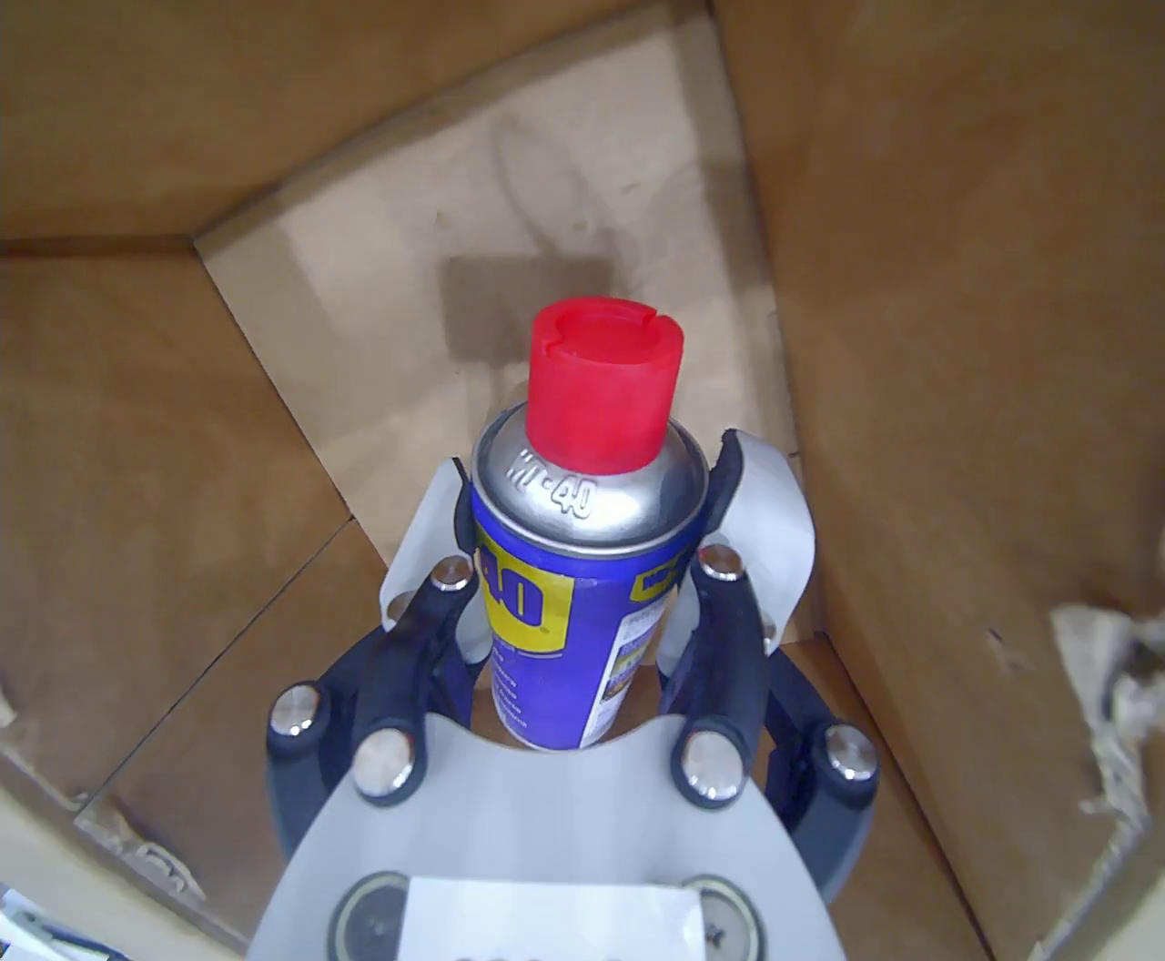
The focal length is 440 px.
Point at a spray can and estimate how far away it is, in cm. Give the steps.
Pixel: (588, 481)
Edges: (478, 532), (702, 512)
Apparent size = √((702 - 478)² + (532 - 512)²) = 225 px
True size ≈ 5.1 cm
Depth = focal length · true size / apparent size = 440 · 5.1 / 225 = 10.0 cm
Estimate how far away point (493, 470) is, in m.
0.10
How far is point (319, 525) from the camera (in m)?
0.20
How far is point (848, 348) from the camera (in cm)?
11.7
